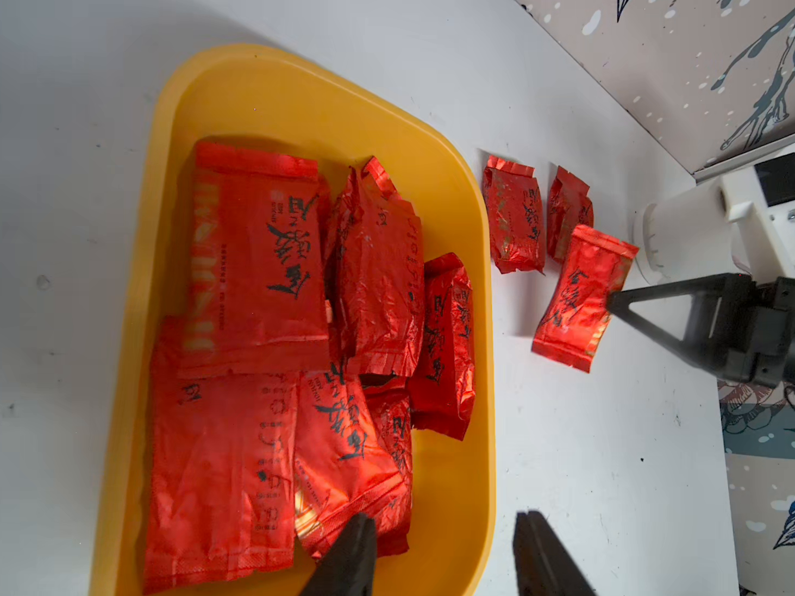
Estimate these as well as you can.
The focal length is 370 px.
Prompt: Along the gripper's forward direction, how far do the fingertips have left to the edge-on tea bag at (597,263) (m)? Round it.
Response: 0.22 metres

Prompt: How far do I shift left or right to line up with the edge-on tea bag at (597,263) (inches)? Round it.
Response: 5 inches right

